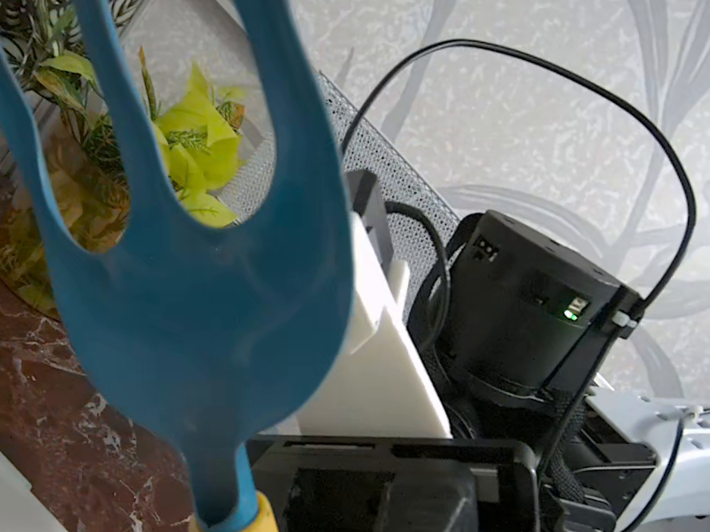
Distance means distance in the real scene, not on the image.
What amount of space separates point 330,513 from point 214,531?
0.08m

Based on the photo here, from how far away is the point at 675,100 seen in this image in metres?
0.74

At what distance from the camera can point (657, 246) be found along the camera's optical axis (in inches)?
30.09

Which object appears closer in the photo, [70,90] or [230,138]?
[70,90]

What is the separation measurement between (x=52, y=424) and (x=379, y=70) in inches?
21.49

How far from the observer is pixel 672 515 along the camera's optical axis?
314mm

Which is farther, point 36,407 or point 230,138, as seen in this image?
point 230,138

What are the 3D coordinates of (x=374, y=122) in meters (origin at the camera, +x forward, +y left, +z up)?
(0.727, -0.014, 0.163)

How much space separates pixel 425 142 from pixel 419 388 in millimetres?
589

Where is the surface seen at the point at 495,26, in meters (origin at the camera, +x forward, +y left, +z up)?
(0.722, -0.150, 0.253)

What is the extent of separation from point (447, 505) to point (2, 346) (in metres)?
0.46

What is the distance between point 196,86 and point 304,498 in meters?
0.48

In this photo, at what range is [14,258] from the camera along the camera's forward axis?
519 mm

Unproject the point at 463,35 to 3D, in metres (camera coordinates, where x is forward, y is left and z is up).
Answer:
(0.723, -0.115, 0.248)

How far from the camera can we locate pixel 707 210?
0.76 metres

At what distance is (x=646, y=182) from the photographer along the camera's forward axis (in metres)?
0.75

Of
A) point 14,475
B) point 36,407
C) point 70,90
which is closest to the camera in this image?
point 14,475

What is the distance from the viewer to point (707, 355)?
0.79 m

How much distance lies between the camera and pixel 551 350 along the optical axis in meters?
0.23

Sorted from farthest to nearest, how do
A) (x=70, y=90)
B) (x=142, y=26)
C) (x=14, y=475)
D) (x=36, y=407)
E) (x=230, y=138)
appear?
(x=142, y=26) > (x=230, y=138) > (x=70, y=90) > (x=36, y=407) > (x=14, y=475)

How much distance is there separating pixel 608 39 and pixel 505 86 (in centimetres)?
11.2

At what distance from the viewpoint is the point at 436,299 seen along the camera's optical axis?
24.0cm
